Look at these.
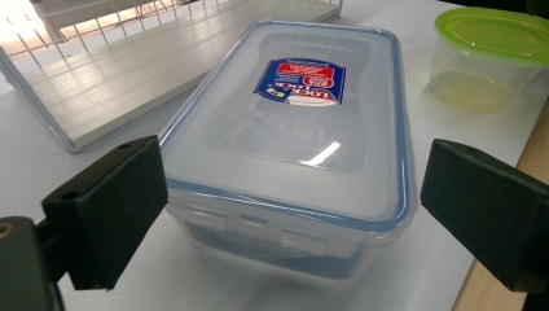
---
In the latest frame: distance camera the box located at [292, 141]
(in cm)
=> 13.9 cm
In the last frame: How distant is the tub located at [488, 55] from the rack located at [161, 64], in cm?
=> 30.8 cm
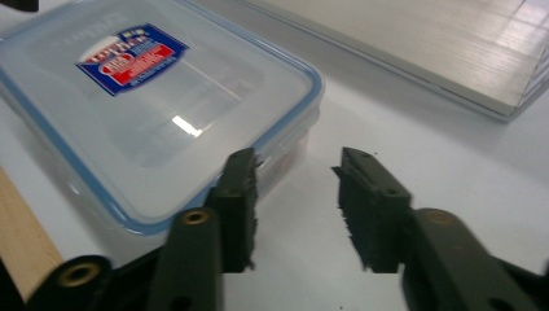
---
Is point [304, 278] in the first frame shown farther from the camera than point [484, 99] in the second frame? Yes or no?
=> no
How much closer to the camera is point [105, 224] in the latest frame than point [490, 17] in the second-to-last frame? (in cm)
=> 8.6 cm
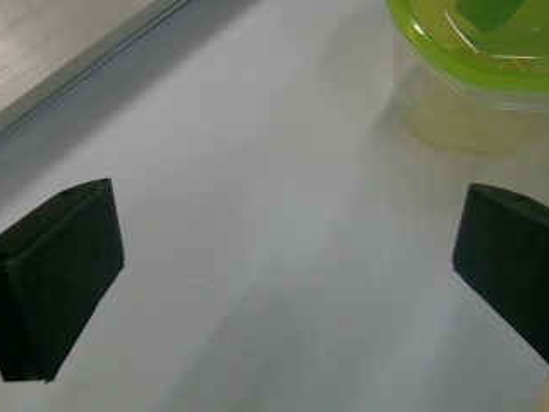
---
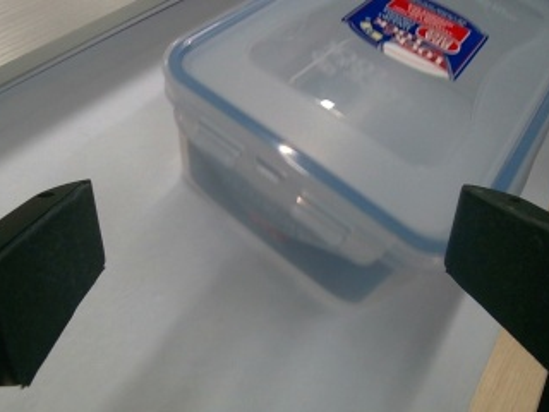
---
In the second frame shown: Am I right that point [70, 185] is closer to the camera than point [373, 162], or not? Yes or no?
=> no
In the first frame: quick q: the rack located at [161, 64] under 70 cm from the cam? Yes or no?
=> yes
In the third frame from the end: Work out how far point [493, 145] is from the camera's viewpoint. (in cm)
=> 20.1 cm
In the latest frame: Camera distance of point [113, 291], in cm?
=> 14.8 cm
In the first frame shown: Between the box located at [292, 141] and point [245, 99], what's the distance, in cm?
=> 4.6 cm
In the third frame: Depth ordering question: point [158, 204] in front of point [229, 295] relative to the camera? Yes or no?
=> no
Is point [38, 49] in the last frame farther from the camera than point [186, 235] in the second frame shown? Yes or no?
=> yes
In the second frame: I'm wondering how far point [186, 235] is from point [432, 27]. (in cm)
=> 29.1 cm
